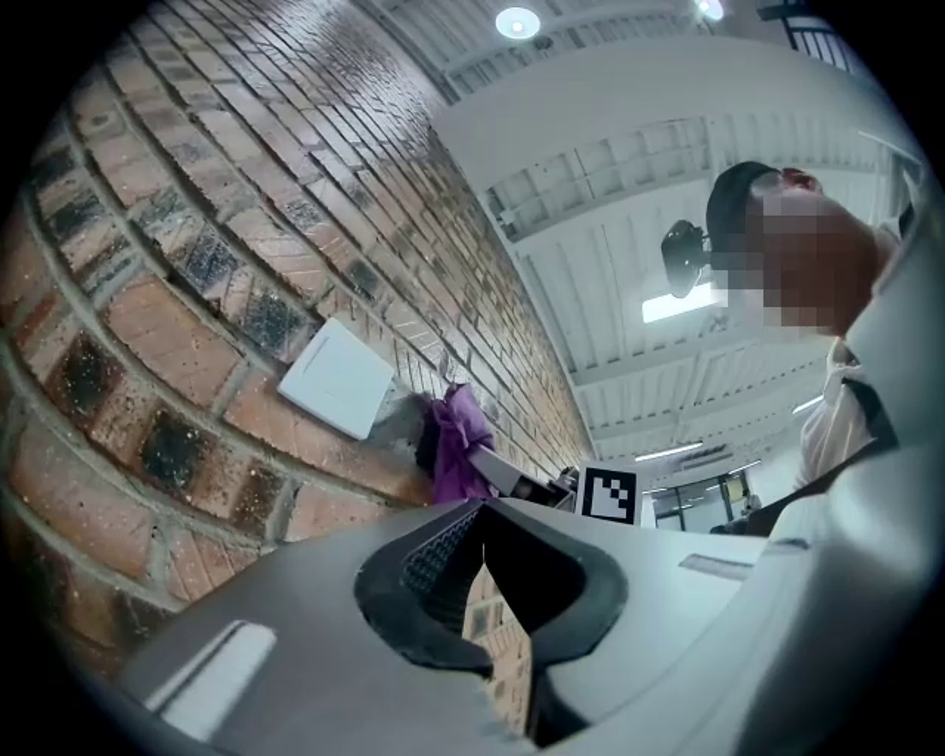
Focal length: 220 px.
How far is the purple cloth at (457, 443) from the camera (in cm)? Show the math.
Real size ≈ 6.7 cm
Opposite edges: (439, 443), (493, 443)
Apparent size = 493 - 439 = 54 px
Depth = focal length * real size / apparent size = 220 * 6.7 / 54 = 27.3 cm
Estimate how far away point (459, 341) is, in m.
0.411
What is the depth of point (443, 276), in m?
0.418
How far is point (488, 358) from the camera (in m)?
0.500
